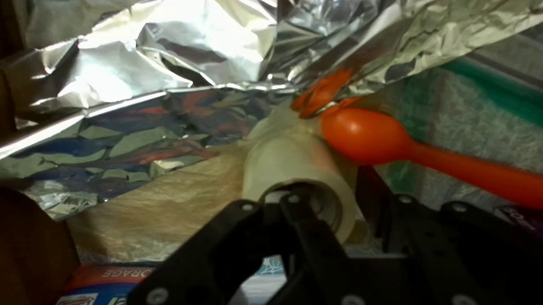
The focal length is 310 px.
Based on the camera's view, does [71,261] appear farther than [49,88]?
Yes

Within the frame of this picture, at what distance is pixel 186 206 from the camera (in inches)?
7.94

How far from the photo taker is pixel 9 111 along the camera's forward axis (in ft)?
0.543

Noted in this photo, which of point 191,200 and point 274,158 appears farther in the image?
point 191,200

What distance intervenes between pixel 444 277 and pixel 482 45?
13.0cm

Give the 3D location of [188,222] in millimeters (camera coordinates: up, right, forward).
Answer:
(-46, -56, 207)

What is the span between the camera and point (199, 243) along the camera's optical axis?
98 mm

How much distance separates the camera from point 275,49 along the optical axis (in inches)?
5.72

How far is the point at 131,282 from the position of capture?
0.659 feet

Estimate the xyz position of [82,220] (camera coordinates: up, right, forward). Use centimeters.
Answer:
(-4.4, -12.7, 20.7)

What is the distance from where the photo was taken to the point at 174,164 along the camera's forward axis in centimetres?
18.0

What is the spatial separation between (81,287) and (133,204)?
0.063 m

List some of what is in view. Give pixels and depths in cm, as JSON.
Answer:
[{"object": "orange spoon", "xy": [365, 137], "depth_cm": 17.9}, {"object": "storage-bag box", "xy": [110, 281], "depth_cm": 20.2}]

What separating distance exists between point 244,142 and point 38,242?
5.45 inches

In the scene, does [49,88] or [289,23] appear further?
[49,88]

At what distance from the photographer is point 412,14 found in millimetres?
136

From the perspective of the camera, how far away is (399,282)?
86 millimetres

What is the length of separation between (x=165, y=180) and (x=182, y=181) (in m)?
0.010
